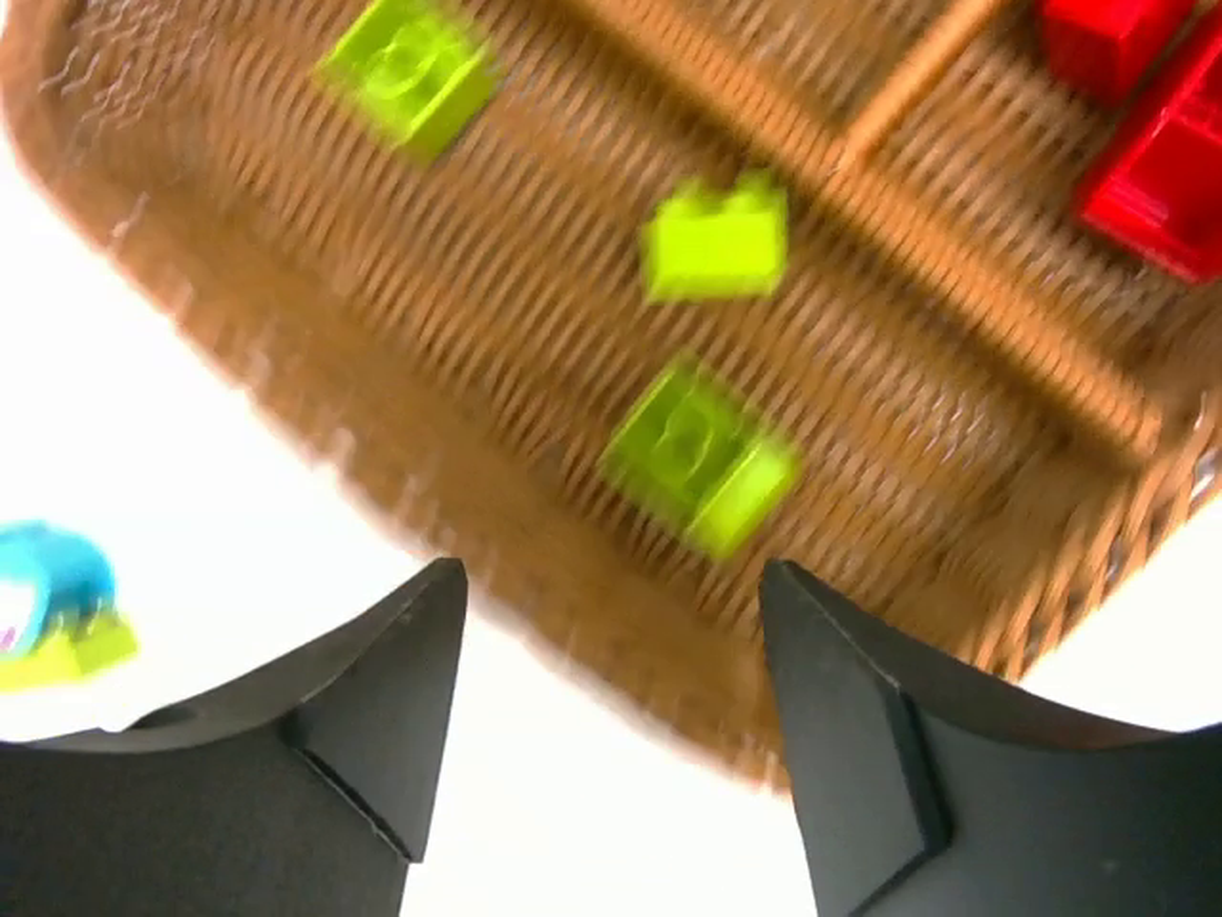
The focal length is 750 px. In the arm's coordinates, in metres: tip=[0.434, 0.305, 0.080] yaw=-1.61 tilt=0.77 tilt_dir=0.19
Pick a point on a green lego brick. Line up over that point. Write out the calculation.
Green lego brick: at (690, 453)
Spot straight below the gripper: (662, 519)
Error right in the picture ≈ 0.007 m
Error up in the picture ≈ 0.018 m
Picture right, in the arm's axes = (cos(yaw), sin(yaw)) = (cos(-1.61), sin(-1.61)) = (-0.039, -0.999)
Picture up, in the arm's axes = (-sin(yaw), cos(yaw)) = (0.999, -0.039)
Move = error right × picture right + error up × picture up = 0.007 × (-0.039, -0.999) + 0.018 × (0.999, -0.039) = (0.018, -0.008) m
Goal = tip + move = (0.434, 0.305) + (0.018, -0.008) = (0.452, 0.297) m
Distance to move = √(0.018² + (-0.008)²) = 0.01970 m
Lined up before moving (within 0.02 m)? 0.01970 < 0.02, so yes
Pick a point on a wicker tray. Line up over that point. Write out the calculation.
Wicker tray: at (990, 386)
Spot straight below the gripper: (662, 519)
Error right in the picture ≈ 0.089 m
Error up in the picture ≈ 0.037 m
Picture right, in the arm's axes = (cos(yaw), sin(yaw)) = (cos(-1.61), sin(-1.61)) = (-0.039, -0.999)
Picture up, in the arm's axes = (-sin(yaw), cos(yaw)) = (0.999, -0.039)
Move = error right × picture right + error up × picture up = 0.089 × (-0.039, -0.999) + 0.037 × (0.999, -0.039) = (0.033, -0.090) m
Goal = tip + move = (0.434, 0.305) + (0.033, -0.090) = (0.467, 0.215) m
Distance to move = √(0.033² + (-0.090)²) = 0.096 m
Lined up before moving (within 0.02 m)? 0.096 ≥ 0.02, so no
